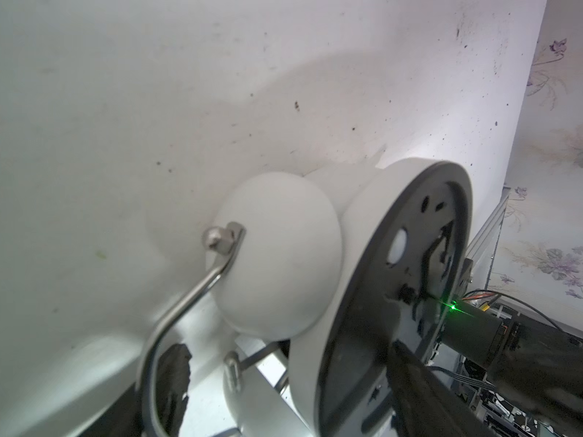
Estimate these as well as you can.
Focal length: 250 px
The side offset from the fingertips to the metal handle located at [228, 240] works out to 0.018 m left.
